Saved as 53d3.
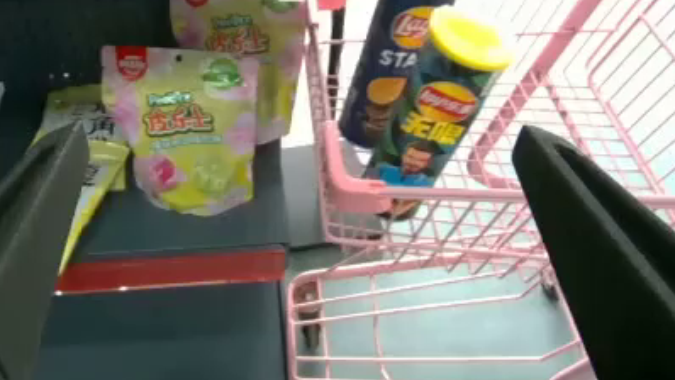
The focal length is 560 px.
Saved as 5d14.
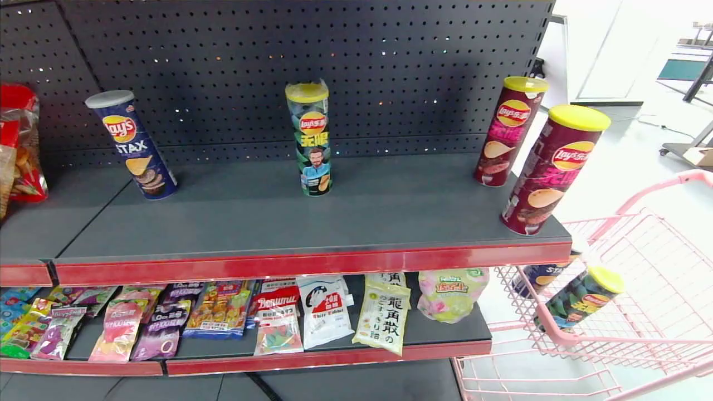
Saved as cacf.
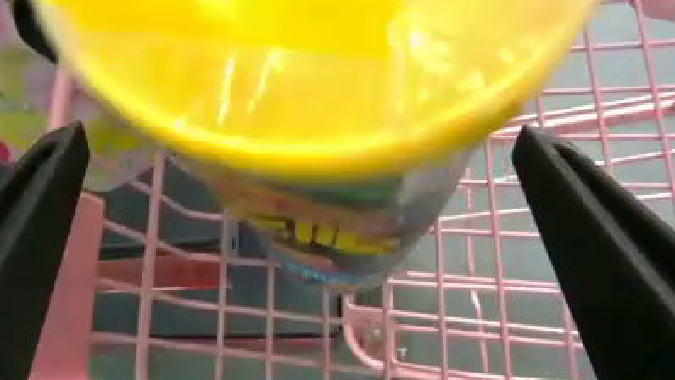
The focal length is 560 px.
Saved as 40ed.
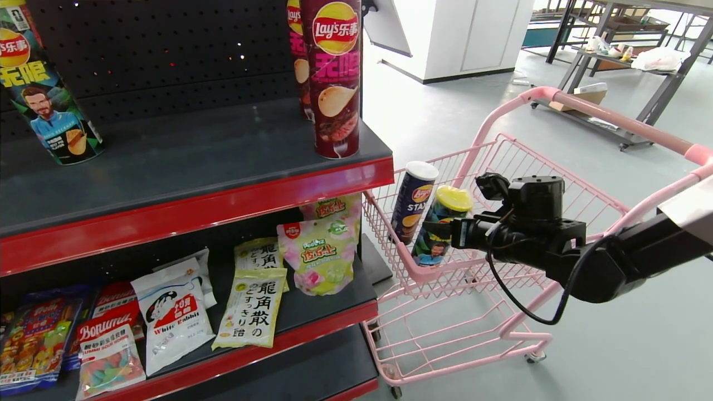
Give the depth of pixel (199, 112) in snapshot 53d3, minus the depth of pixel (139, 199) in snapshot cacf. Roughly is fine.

181mm

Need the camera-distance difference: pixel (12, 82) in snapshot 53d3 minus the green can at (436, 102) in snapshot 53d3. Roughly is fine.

About 276mm

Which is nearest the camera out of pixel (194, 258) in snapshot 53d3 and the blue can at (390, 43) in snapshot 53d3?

The blue can at (390, 43) in snapshot 53d3

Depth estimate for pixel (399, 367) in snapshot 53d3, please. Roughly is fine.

About 1135mm

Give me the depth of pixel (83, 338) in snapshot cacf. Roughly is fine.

About 158mm

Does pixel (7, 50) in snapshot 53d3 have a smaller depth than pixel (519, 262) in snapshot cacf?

Yes

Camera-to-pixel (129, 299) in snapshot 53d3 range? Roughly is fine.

About 981mm

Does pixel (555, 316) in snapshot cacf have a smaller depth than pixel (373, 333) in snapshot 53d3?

Yes

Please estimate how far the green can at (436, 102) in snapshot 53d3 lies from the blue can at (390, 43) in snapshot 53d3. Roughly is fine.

About 98mm

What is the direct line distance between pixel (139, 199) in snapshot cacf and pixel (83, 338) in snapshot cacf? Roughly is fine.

About 243mm

